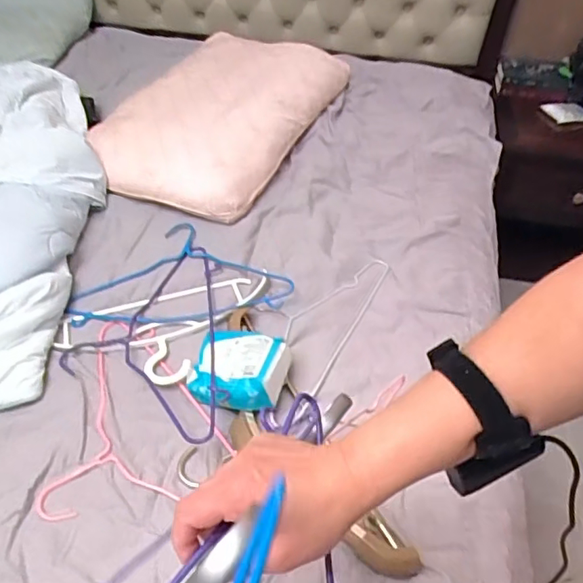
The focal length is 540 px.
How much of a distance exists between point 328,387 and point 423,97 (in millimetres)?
876

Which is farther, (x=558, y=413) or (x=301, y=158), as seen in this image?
(x=301, y=158)

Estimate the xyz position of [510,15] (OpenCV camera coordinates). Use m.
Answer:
(0.617, -0.778, 1.530)

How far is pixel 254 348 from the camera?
745mm

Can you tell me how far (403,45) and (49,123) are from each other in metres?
1.001

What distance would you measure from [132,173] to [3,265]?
31.9 centimetres

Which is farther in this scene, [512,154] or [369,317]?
[512,154]

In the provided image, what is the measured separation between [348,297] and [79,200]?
52.3cm

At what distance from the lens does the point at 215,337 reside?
2.643ft

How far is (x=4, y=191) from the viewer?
0.922 m

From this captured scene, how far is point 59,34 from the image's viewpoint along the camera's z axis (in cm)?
148.9

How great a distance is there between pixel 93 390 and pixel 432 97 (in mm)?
1051

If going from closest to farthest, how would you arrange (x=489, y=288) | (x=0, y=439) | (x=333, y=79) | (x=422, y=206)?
(x=0, y=439), (x=489, y=288), (x=422, y=206), (x=333, y=79)

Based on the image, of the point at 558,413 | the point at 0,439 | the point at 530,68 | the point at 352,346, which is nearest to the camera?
the point at 558,413

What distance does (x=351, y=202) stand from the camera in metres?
1.085

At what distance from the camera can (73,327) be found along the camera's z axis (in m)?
0.858

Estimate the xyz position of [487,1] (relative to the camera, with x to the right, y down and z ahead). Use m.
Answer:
(0.542, -0.801, 1.497)

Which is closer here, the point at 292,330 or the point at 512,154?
the point at 292,330

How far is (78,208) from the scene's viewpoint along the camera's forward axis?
0.979 m

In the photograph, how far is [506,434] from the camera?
0.345 meters

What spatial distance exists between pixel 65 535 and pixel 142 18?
1.589 metres

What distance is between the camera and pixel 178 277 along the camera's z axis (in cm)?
92.9

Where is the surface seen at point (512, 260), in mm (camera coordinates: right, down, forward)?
(645, -91, 1583)
